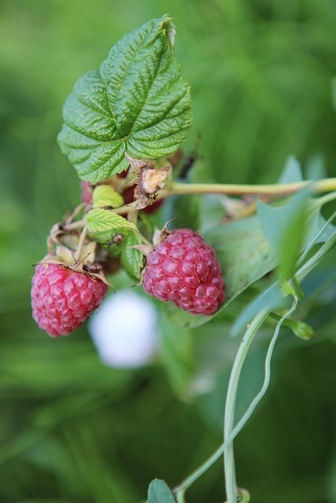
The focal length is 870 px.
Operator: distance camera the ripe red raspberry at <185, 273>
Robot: Approximately 19.0 centimeters.
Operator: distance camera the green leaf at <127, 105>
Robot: Approximately 18.8 centimeters.
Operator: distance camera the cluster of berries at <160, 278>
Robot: Approximately 19.0 centimeters.
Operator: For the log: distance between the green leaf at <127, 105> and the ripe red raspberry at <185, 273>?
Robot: approx 3.9 centimeters
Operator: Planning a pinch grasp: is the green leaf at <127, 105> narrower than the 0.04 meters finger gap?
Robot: yes
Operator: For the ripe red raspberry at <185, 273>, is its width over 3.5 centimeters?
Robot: no
